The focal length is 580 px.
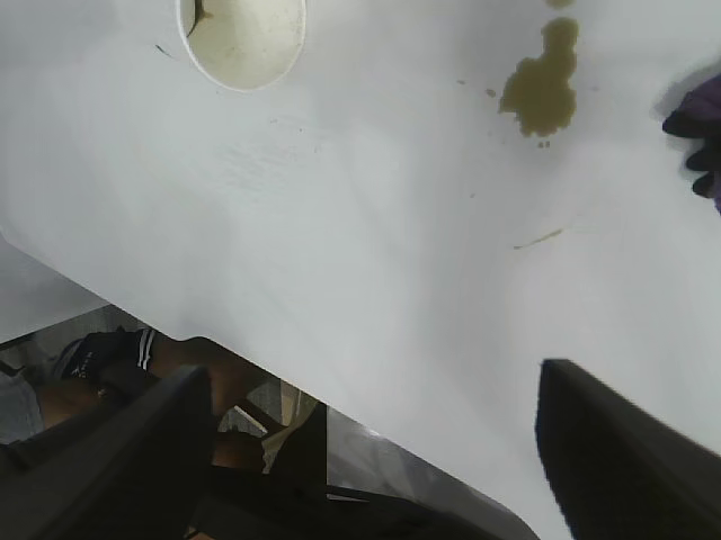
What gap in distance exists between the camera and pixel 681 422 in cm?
28.6

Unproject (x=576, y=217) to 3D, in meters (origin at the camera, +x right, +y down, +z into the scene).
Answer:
(0.106, -0.020, 0.291)

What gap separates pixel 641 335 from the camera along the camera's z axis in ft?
0.94

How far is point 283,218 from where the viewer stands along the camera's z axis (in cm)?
41.4

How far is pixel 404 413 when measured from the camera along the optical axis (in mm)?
390

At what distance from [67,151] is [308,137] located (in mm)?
310

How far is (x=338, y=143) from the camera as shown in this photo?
36.9 centimetres

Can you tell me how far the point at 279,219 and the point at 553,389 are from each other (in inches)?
12.77

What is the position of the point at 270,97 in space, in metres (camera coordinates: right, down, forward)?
(-0.063, -0.109, 0.394)

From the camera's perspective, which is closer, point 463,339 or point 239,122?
point 463,339

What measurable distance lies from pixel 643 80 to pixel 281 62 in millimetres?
222

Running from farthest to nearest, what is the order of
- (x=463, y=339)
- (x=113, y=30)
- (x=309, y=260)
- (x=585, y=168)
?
(x=113, y=30), (x=309, y=260), (x=463, y=339), (x=585, y=168)

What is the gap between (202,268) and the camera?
19.01 inches

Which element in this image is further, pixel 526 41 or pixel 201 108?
pixel 201 108

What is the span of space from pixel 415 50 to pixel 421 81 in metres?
0.02

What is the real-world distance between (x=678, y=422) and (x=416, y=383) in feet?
0.49

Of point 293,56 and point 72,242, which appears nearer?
point 293,56

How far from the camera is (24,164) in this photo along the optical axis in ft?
2.04

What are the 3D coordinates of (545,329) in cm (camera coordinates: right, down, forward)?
(9.9, 3.9, 31.5)

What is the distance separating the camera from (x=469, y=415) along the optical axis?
359 mm

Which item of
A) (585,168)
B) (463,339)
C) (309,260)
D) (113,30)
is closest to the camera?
(585,168)

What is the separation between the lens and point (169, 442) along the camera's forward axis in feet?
0.32

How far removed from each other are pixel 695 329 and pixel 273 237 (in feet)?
0.90
